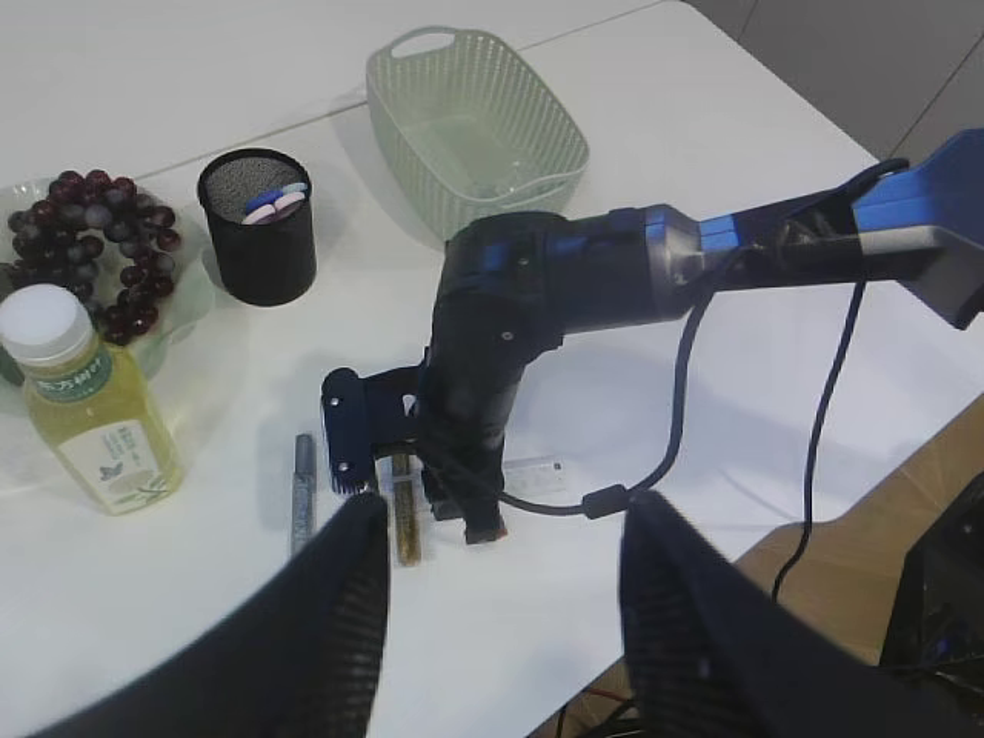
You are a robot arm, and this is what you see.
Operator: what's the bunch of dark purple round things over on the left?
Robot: it's a bunch of grapes.
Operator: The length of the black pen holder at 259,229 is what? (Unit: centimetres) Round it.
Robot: Looks like 13 centimetres.
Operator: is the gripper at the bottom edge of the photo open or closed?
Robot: it's open
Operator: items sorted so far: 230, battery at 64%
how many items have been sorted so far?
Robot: 230 items
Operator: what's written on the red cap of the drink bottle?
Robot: the bottle's cap is actually white, and no writing can be seen on it.
